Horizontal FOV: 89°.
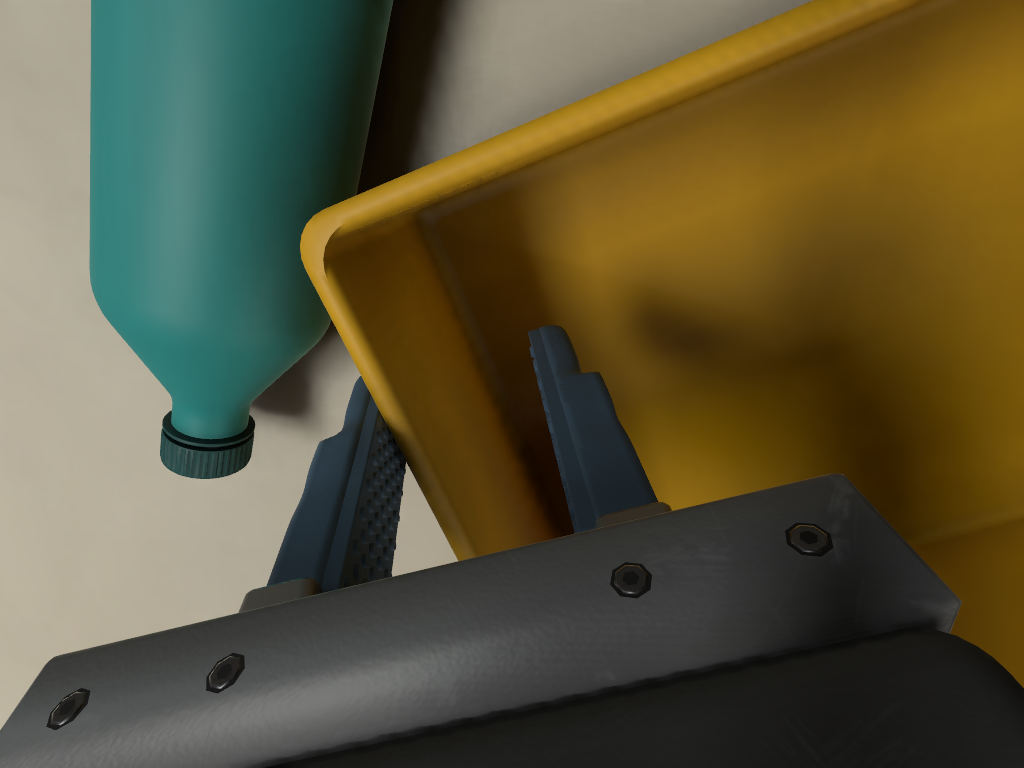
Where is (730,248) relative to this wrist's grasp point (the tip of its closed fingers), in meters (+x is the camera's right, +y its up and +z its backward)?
(0.107, 0.056, -0.068)

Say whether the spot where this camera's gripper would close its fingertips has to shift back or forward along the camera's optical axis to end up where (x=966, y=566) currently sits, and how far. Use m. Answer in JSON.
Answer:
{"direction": "forward", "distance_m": 0.101}

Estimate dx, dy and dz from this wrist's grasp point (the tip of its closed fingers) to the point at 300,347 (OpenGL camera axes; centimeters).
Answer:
(-6.5, 1.1, -3.8)

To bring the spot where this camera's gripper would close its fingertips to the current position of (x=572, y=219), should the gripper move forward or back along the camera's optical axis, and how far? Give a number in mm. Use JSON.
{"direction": "forward", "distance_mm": 64}

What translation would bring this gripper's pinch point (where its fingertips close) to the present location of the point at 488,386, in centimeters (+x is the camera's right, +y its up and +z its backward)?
(0.2, -0.3, -8.8)

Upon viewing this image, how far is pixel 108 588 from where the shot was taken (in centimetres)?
30.4

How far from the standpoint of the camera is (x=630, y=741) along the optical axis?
4.6 cm

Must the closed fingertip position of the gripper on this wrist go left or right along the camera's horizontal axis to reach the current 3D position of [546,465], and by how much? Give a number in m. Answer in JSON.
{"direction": "right", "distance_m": 0.031}

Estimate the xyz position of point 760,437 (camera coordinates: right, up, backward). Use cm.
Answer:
(12.2, -2.6, -25.6)

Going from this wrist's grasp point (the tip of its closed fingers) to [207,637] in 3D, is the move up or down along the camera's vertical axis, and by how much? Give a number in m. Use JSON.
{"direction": "down", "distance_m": 0.036}

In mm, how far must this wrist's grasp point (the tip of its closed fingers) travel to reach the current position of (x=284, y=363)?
83

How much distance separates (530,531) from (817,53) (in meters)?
0.217

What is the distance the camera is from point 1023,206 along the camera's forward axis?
215mm

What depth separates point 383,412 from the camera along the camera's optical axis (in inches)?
5.02

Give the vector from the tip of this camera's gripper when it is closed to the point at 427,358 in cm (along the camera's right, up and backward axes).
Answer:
(-1.3, 0.6, -0.8)

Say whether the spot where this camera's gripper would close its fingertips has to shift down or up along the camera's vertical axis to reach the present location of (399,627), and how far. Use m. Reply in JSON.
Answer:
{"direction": "down", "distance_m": 0.032}

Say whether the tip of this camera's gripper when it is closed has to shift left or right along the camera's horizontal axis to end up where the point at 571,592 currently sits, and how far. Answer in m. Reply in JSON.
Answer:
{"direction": "right", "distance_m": 0.020}

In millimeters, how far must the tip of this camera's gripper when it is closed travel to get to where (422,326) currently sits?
28

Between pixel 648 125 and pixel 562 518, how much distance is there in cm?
18.9

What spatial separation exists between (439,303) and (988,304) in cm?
24.1
